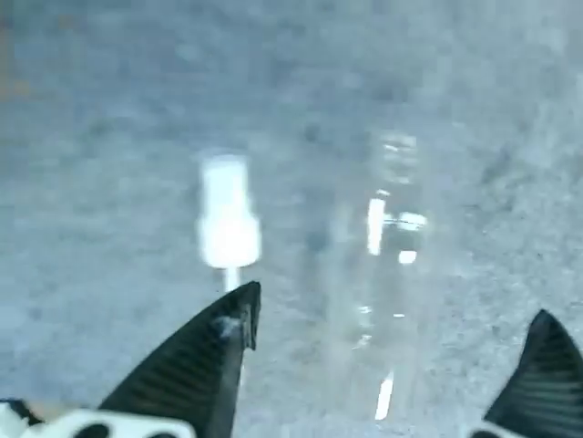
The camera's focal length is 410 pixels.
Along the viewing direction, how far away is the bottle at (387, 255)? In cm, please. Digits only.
17.0
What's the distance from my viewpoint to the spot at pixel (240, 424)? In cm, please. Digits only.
22.9
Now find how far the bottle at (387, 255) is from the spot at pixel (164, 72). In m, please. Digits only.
0.109
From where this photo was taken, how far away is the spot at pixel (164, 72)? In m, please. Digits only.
0.142
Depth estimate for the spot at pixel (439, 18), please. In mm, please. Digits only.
127
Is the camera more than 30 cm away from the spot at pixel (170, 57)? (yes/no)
no
